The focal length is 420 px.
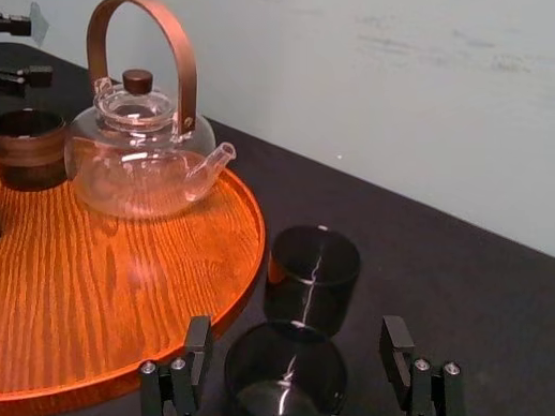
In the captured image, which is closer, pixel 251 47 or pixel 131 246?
pixel 131 246

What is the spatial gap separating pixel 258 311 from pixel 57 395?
0.145 meters

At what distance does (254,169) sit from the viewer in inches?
20.19

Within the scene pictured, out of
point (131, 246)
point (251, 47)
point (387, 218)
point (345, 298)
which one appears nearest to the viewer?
point (345, 298)

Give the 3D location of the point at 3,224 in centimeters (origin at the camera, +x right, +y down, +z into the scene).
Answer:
(-24.1, 1.5, 37.1)

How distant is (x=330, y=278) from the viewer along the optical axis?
34.4 centimetres

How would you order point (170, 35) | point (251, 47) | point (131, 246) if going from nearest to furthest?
point (170, 35), point (131, 246), point (251, 47)

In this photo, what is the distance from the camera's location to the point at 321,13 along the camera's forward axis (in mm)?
472

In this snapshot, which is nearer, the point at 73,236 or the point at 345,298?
the point at 345,298

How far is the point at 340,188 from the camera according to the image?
0.498 m

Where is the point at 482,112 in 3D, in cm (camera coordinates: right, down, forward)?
(20.9, -9.8, 42.5)

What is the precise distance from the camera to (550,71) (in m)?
0.380

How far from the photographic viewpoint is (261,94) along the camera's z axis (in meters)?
0.565

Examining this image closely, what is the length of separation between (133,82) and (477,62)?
0.327 m

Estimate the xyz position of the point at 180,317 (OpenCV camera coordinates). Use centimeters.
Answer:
(-7.1, 8.0, 30.9)

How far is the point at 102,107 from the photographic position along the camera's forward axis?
0.377 m

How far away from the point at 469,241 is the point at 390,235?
0.283ft

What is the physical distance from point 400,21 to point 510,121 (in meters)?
0.151

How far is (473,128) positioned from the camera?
43.6 cm

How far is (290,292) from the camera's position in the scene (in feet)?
0.957

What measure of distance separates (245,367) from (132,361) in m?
0.076

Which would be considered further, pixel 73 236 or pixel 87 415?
pixel 73 236

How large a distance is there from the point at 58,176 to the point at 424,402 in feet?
1.304
